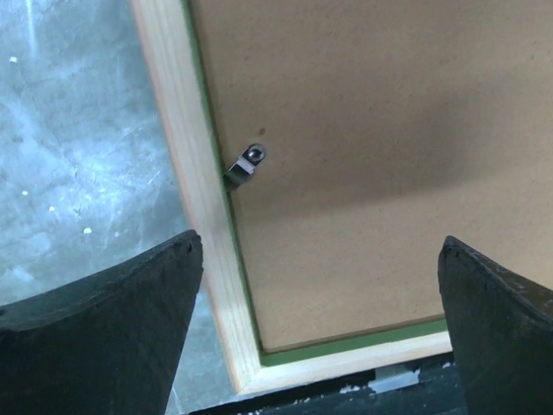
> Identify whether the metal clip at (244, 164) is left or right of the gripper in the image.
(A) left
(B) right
A
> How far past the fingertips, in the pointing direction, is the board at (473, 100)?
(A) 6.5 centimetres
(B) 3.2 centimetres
A
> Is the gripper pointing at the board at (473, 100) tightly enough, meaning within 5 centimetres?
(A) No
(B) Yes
A
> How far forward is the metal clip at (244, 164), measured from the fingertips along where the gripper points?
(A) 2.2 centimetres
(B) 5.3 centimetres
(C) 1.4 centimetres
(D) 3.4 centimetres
D
